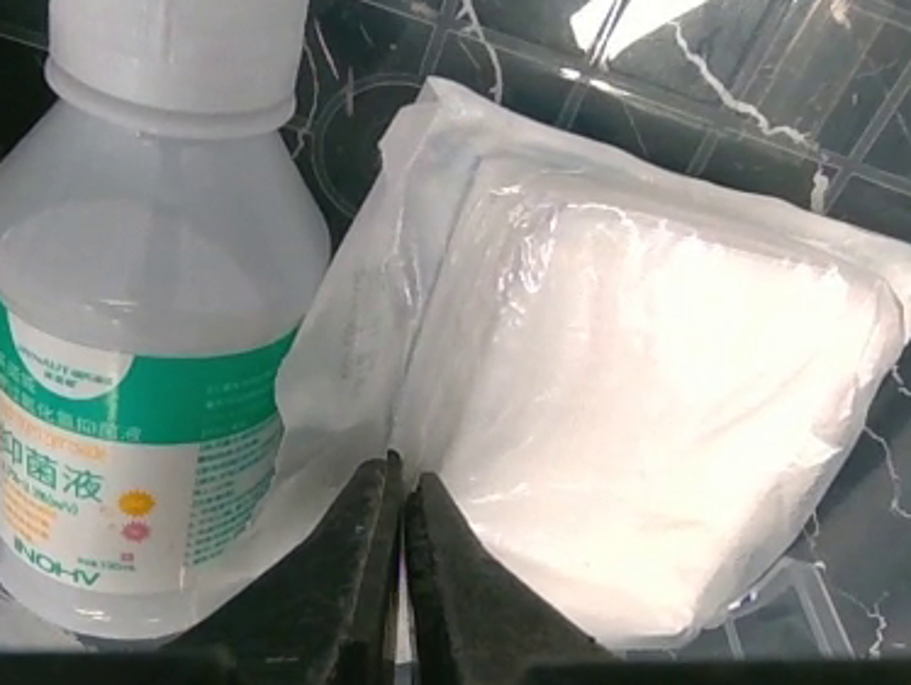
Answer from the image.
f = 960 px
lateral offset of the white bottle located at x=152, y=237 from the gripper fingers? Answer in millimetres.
29 left

